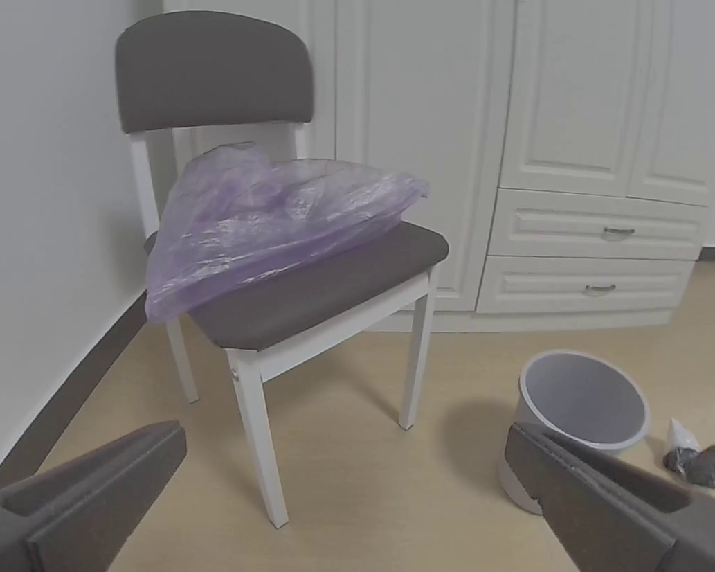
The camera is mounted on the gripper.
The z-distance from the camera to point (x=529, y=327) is 1.057m.
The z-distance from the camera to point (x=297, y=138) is 0.720m.
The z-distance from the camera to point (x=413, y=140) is 0.776m.
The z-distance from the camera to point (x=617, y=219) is 0.868m.
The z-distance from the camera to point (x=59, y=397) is 0.648m.
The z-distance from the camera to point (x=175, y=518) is 0.542m.
